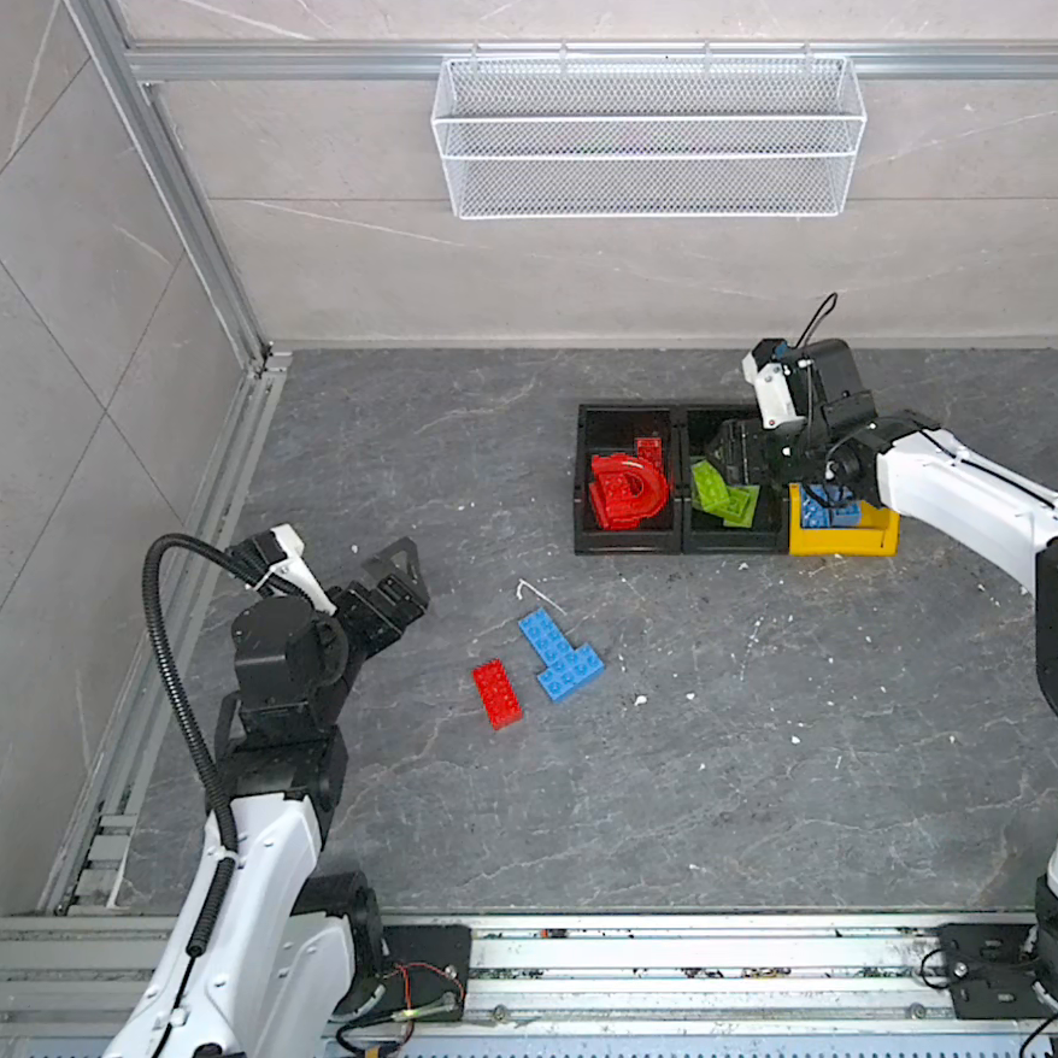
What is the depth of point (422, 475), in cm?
109.5
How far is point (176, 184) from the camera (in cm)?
102.8
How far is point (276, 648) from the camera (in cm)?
61.7
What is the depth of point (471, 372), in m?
1.21
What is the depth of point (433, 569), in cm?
101.1
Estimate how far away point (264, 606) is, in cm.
65.5
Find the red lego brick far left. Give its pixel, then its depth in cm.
(499, 697), 89.4 cm
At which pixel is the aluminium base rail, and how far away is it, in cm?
(587, 987), 74.8 cm
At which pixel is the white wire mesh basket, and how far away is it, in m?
(748, 145), 0.903 m
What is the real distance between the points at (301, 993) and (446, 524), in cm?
53.8
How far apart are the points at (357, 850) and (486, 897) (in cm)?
13.0
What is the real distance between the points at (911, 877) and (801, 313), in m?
0.71
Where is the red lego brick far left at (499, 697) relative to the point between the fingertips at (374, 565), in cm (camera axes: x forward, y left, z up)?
4.7, -11.4, -14.2
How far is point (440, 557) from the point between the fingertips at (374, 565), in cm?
17.6
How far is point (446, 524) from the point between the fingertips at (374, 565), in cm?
20.1
